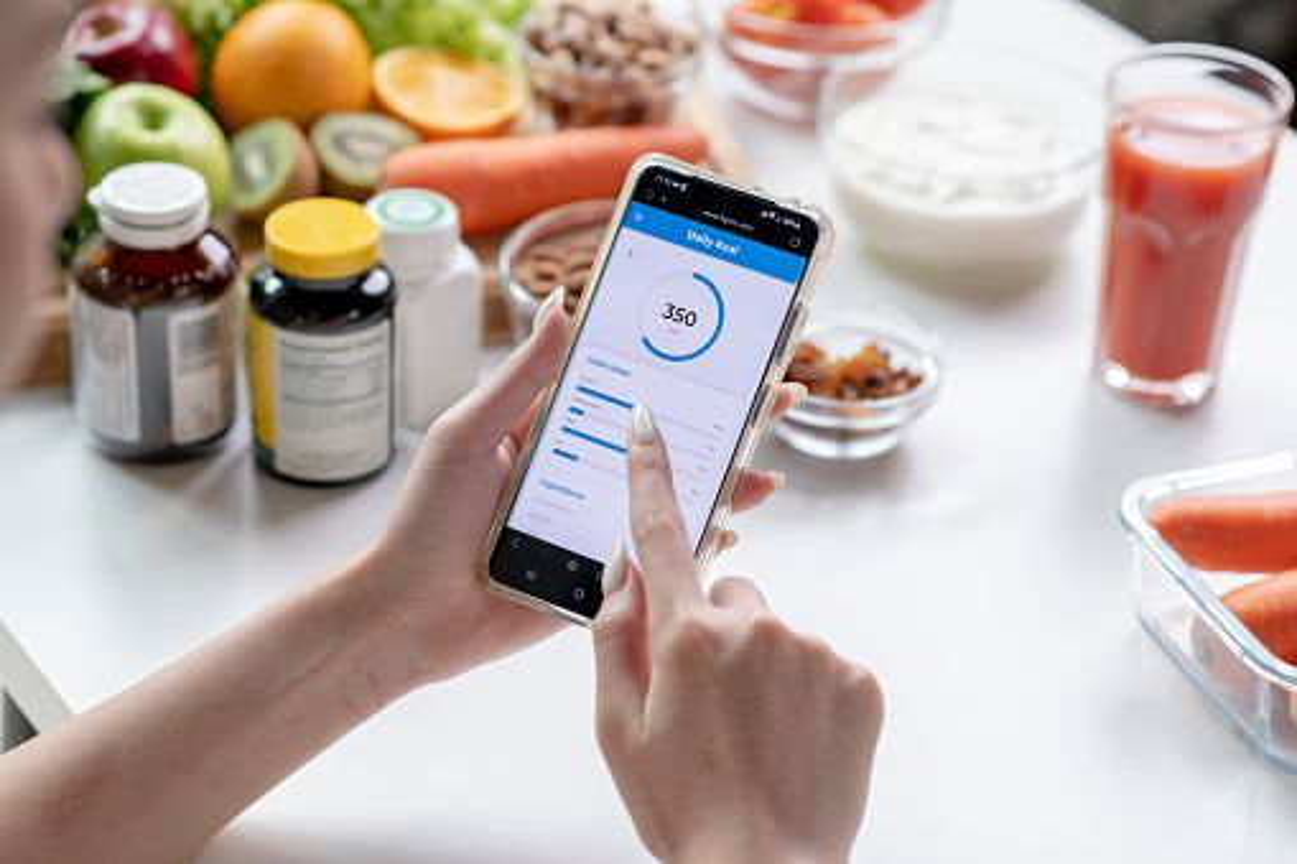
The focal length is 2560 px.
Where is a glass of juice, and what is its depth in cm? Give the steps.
Position in the image: (1181, 212)
Opposite edges: (1147, 401), (1209, 47)
Size in pixels = sqrt((1209 - 1147)^2 + (401 - 47)^2) = 359 px
Real size: about 14.8 cm
Depth = focal length * real size / size in pixels = 2560 * 14.8 / 359 = 105.5 cm
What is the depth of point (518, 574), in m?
0.875
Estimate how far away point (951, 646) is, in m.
0.950
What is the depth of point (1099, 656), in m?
0.948
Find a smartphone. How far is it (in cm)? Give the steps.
Position in the image: (668, 358)
Opposite edges: (536, 607), (755, 189)
Size in pixels = sqrt((755 - 536)^2 + (607 - 189)^2) = 472 px
Real size: about 16.3 cm
Depth = focal length * real size / size in pixels = 2560 * 16.3 / 472 = 88.4 cm
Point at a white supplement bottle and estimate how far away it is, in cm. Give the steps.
Position in the image: (429, 302)
Opposite edges: (419, 189), (442, 411)
Size in pixels = sqrt((442 - 419)^2 + (411 - 189)^2) = 223 px
Real size: about 9.0 cm
Depth = focal length * real size / size in pixels = 2560 * 9.0 / 223 = 103.3 cm
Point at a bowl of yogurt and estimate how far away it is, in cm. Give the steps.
Position in the image: (964, 156)
Opposite edges: (824, 151), (1099, 164)
Size in pixels = sqrt((1099 - 824)^2 + (164 - 151)^2) = 275 px
Real size: about 12.5 cm
Depth = focal length * real size / size in pixels = 2560 * 12.5 / 275 = 116.4 cm
